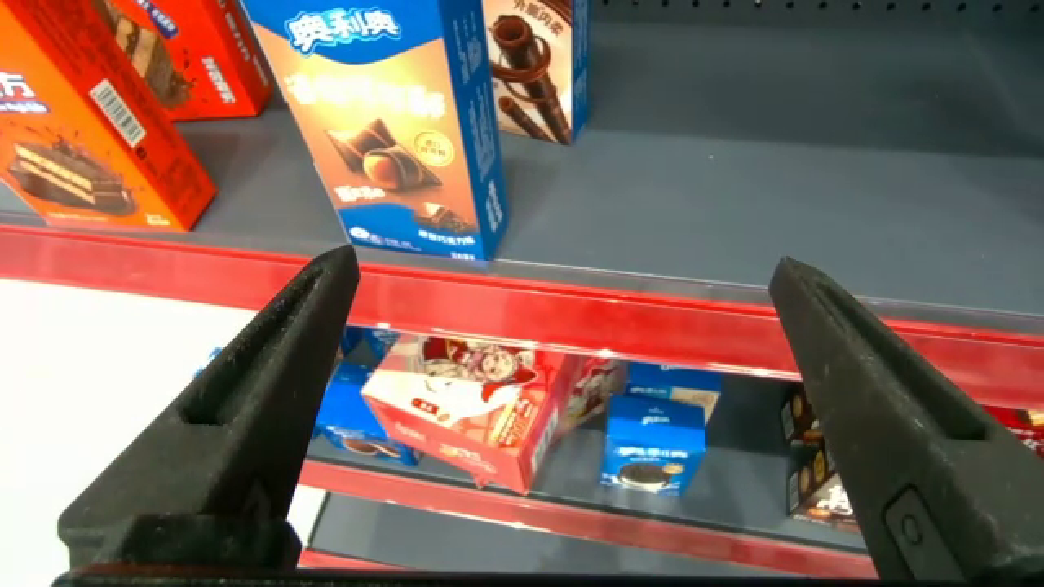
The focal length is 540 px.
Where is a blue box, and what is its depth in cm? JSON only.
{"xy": [658, 432], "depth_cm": 52.1}
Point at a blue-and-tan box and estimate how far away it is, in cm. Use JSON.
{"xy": [379, 62], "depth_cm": 20.4}
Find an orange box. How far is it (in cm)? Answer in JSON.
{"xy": [100, 165], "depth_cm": 28.2}
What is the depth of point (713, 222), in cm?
29.9
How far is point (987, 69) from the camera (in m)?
0.374
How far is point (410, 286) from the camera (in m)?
0.294
